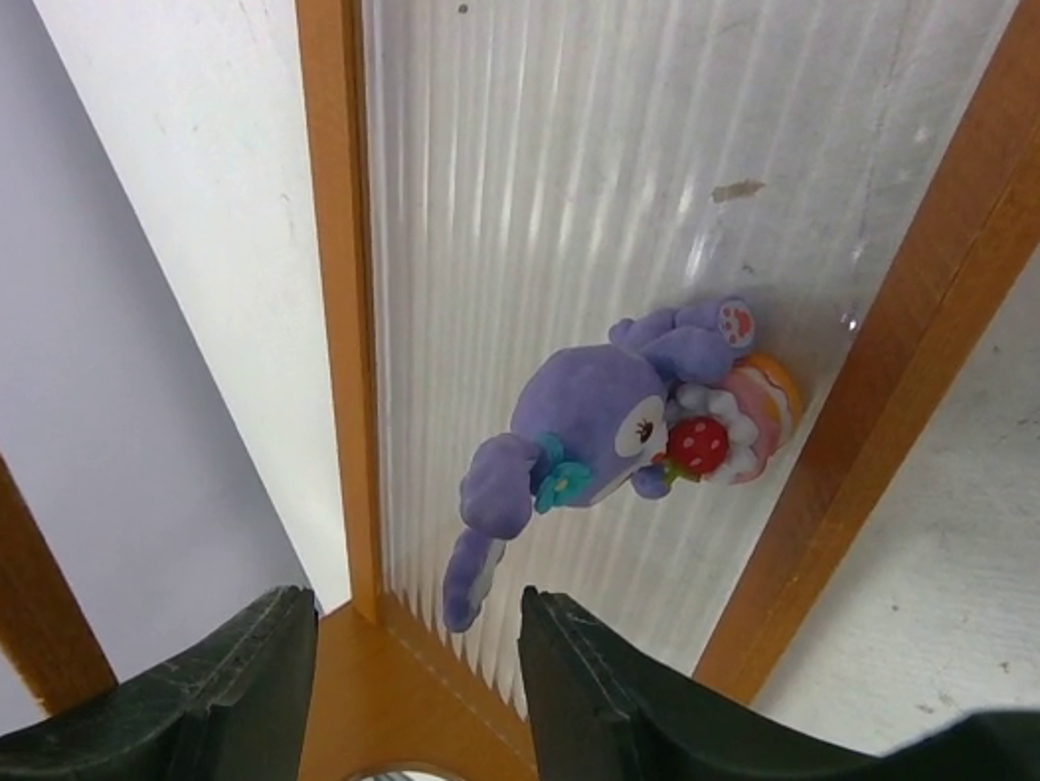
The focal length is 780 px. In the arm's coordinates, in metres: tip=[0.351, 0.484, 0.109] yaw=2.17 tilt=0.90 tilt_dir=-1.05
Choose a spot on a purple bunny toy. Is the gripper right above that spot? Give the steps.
Purple bunny toy: pixel (586, 433)
Going straight down, the gripper lands at: (707, 368)
Offset right in the picture ≈ 0.008 m (as if seen from straight overhead; perspective puts the point's pixel left of the landing spot)
Offset up in the picture ≈ 0.017 m (as if seen from straight overhead; perspective puts the point's pixel below the landing spot)
Picture right, in the arm's axes = (cos(yaw), sin(yaw)) = (cos(2.17), sin(2.17)) = (-0.564, 0.826)
Picture up, in the arm's axes = (-sin(yaw), cos(yaw)) = (-0.826, -0.564)
Move = offset right * picture right + offset up * picture up = 0.008 * (-0.564, 0.826) + 0.017 * (-0.826, -0.564) = (-0.019, -0.003) m
Target = tip + move = (0.351, 0.484) + (-0.019, -0.003) = (0.332, 0.481) m
Distance to move = sqrt((-0.019)^2 + (-0.003)^2) = 0.019 m
Lined up (within 0.02 m)? 0.019 < 0.02, so yes
